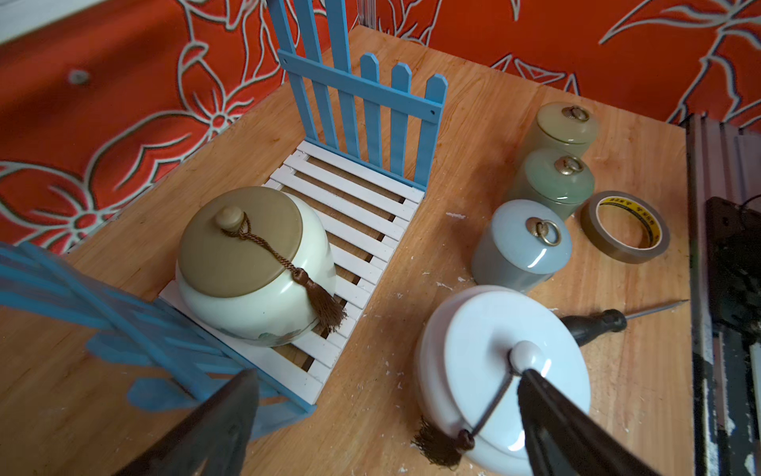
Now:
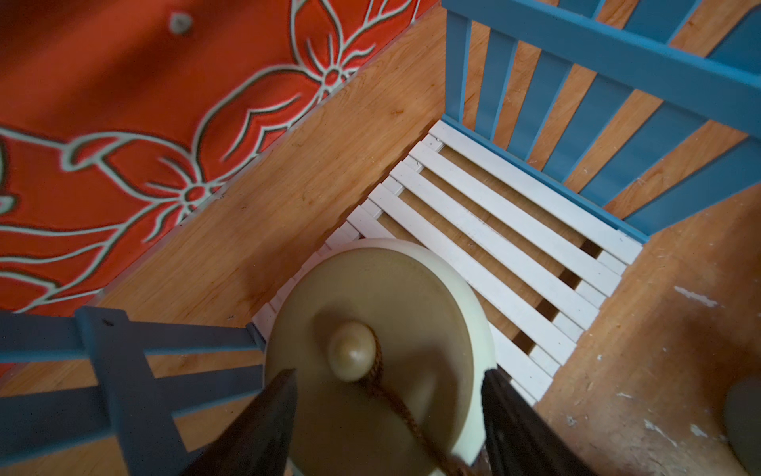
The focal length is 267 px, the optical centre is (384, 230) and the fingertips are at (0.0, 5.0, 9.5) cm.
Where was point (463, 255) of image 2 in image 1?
[328, 217]
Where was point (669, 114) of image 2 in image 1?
[395, 114]
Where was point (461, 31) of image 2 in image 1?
[298, 83]
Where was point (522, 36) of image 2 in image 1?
[326, 83]
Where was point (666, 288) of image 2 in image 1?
[442, 214]
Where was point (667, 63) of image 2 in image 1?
[379, 90]
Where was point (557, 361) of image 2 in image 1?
[384, 261]
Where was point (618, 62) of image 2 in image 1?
[365, 91]
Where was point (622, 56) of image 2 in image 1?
[364, 89]
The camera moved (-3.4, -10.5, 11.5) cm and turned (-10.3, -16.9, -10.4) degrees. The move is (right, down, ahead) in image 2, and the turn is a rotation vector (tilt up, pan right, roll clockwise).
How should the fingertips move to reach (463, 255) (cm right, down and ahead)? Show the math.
Same point in image 1: (328, 217)
Lens distortion: small
Without the rotation = (328, 217) rotated by (10.3, 16.9, 10.4) degrees = (415, 166)
Disparity in y = 166 - 255 = -89 px
Pixels from centre = 166 - 230 = -64 px
Depth = (focal length · move down - pixels from centre · move ahead) / disparity = (267 · (-10.5) - (-64) · 11.5) / (-89) = (-2803.5 - (-736)) / (-89) = -2067.5 / (-89) = 23.2 cm
Right of the camera = (x - centre x) · depth / focal length = (463 - 384) · 23.2 / 267 = 6.9 cm
Down from the camera = (y - centre y) · depth / focal length = (255 - 230) · 23.2 / 267 = 2.2 cm
From the fingertips = (right, down, depth) - fingertips = (6.9, 2.2, 23.2) - (0.0, 5.0, 9.5) = (6.9, -2.8, 13.7) cm
Between the fingers? no
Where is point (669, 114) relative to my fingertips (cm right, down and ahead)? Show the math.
Same point in image 1: (395, 114)
Lens distortion: small
Without the rotation = (395, 114) rotated by (10.3, 16.9, 10.4) degrees = (513, 52)
Disparity in x = 513 - 669 = -156 px
Pixels from centre = 513 - 384 = 129 px
Depth = (focal length · move right - pixels from centre · move ahead) / disparity = (267 · (-3.4) - 129 · 11.5) / (-156) = (-907.8 - 1483.5) / (-156) = -2391.3 / (-156) = 15.3 cm
Right of the camera ≈ 16.4 cm
Down from the camera ≈ -6.2 cm
From the fingertips = (right, down, depth) - fingertips = (16.4, -6.2, 15.3) - (0.0, 5.0, 9.5) = (16.4, -11.2, 5.8) cm
Between the fingers? no
